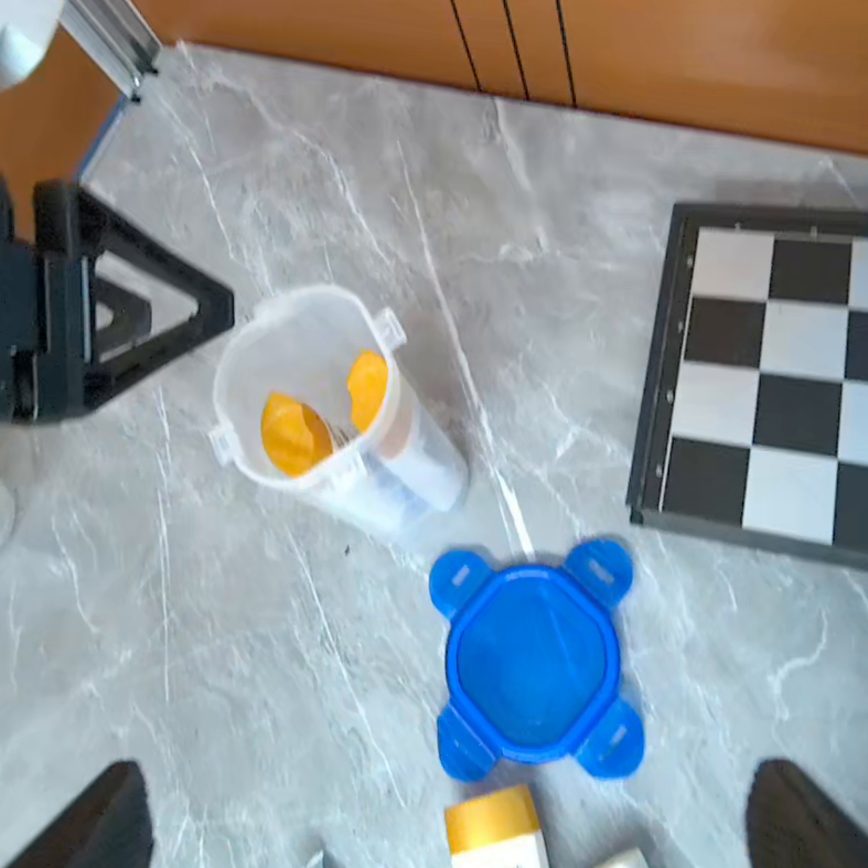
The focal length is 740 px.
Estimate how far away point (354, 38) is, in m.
0.541
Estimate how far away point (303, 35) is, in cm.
56.6
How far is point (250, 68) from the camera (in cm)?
58.8
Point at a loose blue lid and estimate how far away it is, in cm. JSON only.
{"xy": [533, 662], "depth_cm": 36.0}
